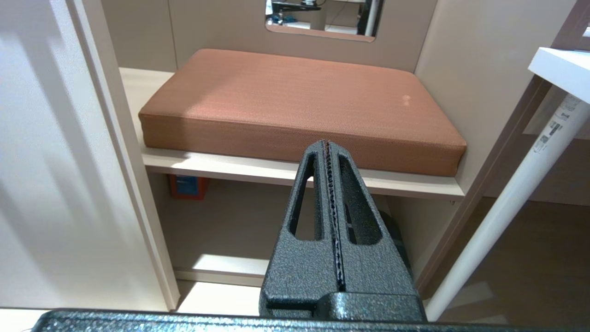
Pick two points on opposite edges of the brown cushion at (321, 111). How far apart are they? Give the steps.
Physical span ~ 66.0 cm
Edges: (154, 95), (451, 124)
Span in the image = sqrt((451 - 154)**2 + (124 - 95)**2) = 298 px
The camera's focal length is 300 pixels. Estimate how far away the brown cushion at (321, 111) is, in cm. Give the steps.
Distance = focal length * physical span / span in the image = 300 * 66.0 / 298 = 66.4 cm
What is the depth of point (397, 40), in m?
0.902
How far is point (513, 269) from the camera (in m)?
0.977
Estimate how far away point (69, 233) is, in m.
0.580
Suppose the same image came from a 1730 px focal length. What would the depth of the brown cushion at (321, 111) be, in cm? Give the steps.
Distance = focal length * physical span / span in the image = 1730 * 66.0 / 298 = 383.2 cm
